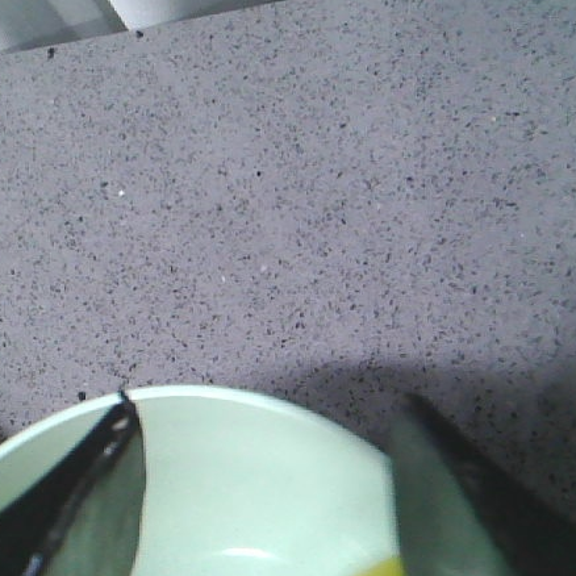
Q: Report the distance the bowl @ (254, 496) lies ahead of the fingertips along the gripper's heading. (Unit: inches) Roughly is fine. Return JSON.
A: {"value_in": 3}
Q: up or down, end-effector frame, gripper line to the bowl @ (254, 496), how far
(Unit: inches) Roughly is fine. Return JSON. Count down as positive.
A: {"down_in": 3}
